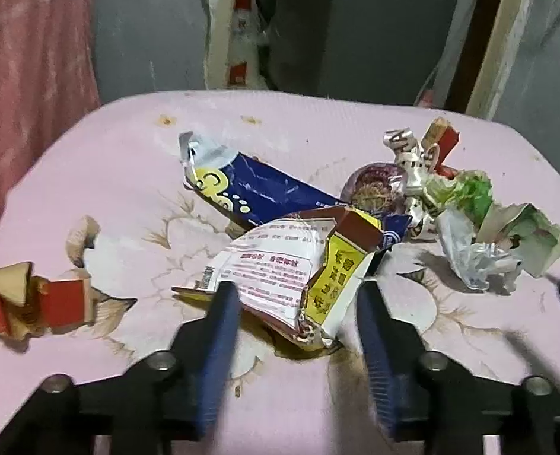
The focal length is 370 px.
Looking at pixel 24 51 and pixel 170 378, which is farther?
pixel 24 51

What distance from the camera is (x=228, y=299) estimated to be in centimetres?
11.0

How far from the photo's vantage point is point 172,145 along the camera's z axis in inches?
9.18

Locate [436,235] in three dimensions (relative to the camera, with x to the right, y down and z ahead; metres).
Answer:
(0.089, 0.006, 0.194)

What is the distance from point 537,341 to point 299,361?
119mm

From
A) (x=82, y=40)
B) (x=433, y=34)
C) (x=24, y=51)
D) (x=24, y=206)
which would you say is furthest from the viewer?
(x=433, y=34)

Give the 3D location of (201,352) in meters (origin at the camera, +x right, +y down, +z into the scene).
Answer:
(-0.020, 0.031, 0.086)

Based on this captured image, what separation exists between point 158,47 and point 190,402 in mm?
630

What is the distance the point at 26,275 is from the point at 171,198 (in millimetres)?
96

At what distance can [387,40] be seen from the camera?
3.321 feet

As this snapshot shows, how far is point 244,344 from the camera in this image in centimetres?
13.8

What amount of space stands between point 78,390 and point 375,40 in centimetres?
117.4

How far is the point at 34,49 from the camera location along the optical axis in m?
0.26

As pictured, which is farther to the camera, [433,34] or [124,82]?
[433,34]

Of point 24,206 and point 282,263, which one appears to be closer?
point 282,263

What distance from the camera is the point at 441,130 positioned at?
21.5 cm

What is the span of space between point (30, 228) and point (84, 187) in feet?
0.14

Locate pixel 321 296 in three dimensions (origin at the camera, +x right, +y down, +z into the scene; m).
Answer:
(0.015, 0.025, 0.131)

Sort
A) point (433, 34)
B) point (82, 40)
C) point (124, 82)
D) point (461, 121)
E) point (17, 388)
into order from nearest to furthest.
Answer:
point (17, 388), point (461, 121), point (82, 40), point (124, 82), point (433, 34)

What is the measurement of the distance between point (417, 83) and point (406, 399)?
1.30 metres

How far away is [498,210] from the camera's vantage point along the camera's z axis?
170 millimetres

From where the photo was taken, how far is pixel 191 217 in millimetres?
189

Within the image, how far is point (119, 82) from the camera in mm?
576
